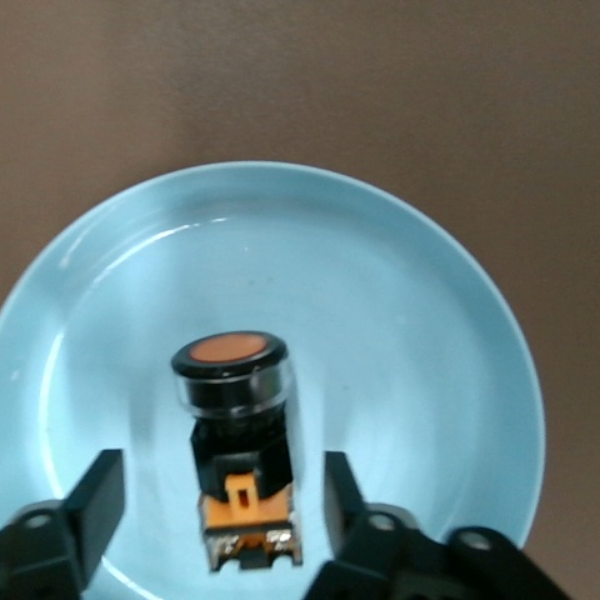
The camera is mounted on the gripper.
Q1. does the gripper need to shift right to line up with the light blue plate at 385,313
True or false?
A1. true

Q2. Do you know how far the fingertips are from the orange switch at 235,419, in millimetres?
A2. About 42 mm from the orange switch at 235,419.

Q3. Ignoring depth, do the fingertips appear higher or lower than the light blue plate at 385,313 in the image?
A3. In the image, the fingertips appear lower than the light blue plate at 385,313.

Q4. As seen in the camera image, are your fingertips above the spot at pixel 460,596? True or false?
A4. True.

